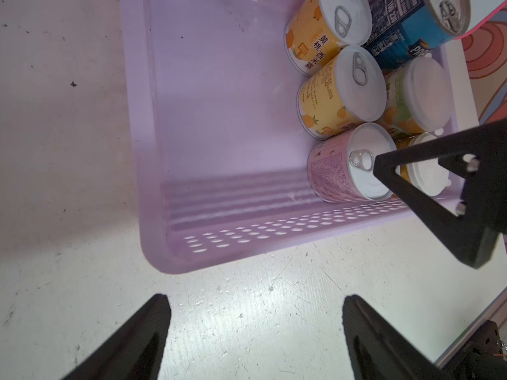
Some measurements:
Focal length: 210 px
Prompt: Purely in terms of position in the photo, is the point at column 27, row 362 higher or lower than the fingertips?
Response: lower

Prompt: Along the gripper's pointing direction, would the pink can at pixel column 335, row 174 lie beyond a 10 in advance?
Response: no

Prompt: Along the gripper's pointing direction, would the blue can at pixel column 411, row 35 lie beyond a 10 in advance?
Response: no

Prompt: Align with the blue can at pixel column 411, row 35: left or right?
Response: right

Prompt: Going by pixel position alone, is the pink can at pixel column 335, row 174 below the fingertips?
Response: no

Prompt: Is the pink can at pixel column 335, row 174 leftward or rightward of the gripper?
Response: right

